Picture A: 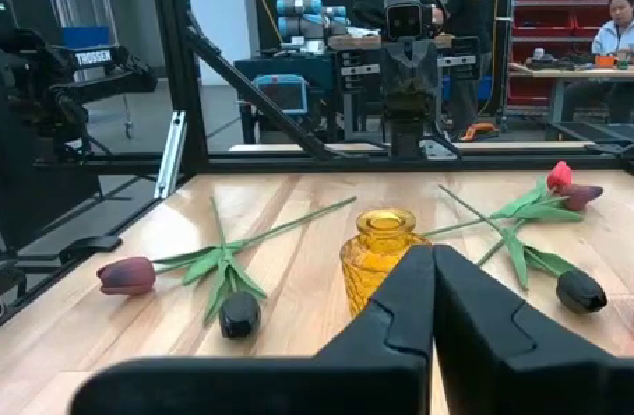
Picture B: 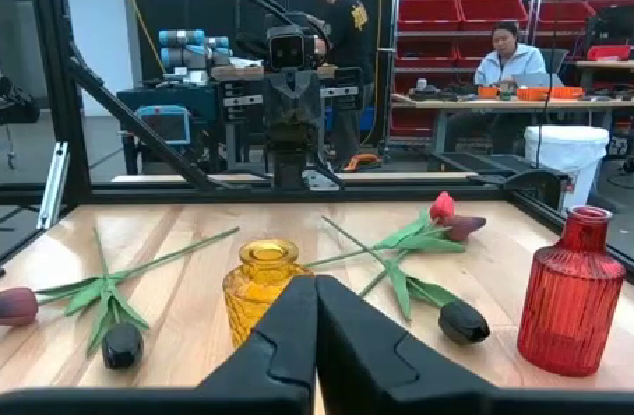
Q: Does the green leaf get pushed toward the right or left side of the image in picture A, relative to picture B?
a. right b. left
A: a
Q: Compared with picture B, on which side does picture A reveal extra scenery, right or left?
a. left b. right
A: a
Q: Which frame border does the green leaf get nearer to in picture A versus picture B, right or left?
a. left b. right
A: b
